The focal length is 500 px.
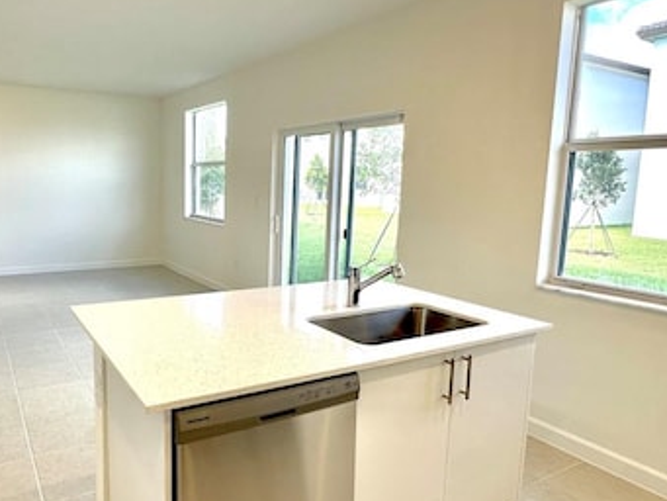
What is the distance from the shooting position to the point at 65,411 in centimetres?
273

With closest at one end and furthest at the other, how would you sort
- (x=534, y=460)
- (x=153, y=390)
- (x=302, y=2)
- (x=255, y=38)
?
1. (x=153, y=390)
2. (x=534, y=460)
3. (x=302, y=2)
4. (x=255, y=38)

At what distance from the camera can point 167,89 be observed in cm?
643

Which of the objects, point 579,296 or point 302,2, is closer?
point 579,296

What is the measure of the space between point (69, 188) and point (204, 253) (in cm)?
229

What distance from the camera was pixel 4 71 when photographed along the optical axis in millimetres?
5081

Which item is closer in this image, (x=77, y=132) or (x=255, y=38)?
(x=255, y=38)

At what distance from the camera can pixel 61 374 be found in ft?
10.5

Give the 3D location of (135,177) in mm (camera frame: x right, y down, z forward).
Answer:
(-3058, -1119, 7089)

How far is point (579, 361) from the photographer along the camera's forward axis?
2.89 meters

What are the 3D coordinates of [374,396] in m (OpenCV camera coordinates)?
(0.10, 0.45, 1.60)

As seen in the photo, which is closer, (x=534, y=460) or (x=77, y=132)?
(x=534, y=460)

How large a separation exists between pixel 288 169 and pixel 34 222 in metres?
3.98

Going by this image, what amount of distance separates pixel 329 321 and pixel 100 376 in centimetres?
91

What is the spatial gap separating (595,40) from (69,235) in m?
6.45

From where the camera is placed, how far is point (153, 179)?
7270mm

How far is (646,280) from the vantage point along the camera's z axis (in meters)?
2.77

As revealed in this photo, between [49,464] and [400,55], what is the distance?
3.37 meters

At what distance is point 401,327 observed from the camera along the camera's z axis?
2348 mm

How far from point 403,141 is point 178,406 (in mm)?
2880

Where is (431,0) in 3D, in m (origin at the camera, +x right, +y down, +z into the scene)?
(0.58, -1.63, 3.40)

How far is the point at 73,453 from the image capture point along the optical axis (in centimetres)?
236

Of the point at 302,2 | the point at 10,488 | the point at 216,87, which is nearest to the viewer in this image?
the point at 10,488
